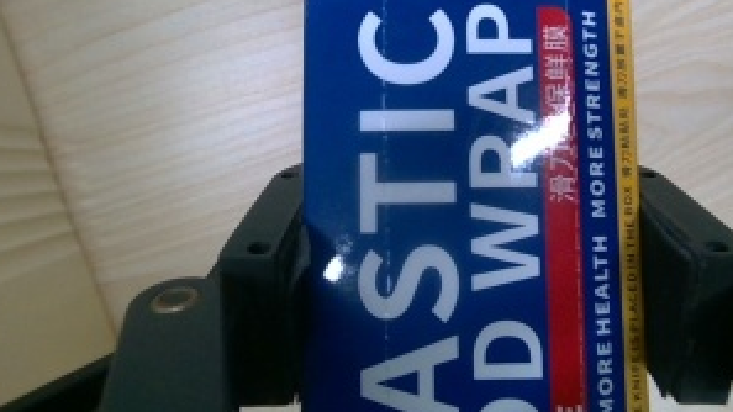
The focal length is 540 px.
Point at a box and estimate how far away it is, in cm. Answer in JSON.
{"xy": [475, 358], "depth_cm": 8.1}
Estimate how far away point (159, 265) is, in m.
0.248
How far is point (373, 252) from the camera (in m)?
0.082
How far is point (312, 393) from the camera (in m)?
0.080
